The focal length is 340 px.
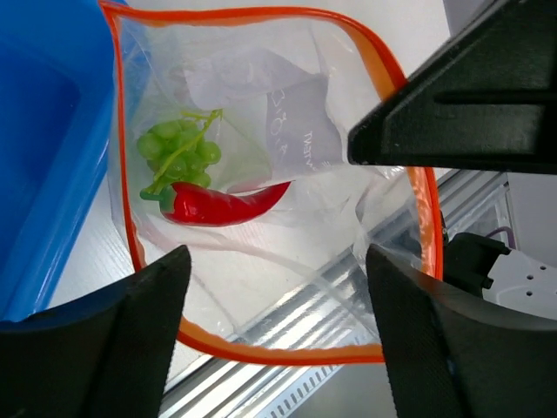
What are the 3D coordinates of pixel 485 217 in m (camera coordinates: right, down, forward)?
(0.382, 0.019, 0.623)

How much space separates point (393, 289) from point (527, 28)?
8.7cm

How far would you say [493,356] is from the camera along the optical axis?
60 mm

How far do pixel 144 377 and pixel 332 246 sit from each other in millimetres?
380

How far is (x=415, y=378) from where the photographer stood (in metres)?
0.096

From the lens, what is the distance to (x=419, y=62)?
502 millimetres

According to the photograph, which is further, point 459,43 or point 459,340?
point 459,43

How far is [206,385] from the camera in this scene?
393 mm

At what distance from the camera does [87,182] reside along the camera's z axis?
0.675ft

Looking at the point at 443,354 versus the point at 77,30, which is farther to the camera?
the point at 77,30

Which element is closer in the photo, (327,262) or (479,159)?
(479,159)

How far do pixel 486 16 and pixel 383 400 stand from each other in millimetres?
590

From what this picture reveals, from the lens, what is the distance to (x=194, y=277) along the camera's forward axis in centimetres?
37.1

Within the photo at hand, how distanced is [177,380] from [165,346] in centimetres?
30.7

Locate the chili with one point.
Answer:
(222, 205)

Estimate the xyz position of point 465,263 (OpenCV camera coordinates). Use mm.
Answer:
(221, 67, 399)

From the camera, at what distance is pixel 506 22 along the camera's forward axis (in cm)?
9.6

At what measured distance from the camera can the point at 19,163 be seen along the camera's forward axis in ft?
0.935
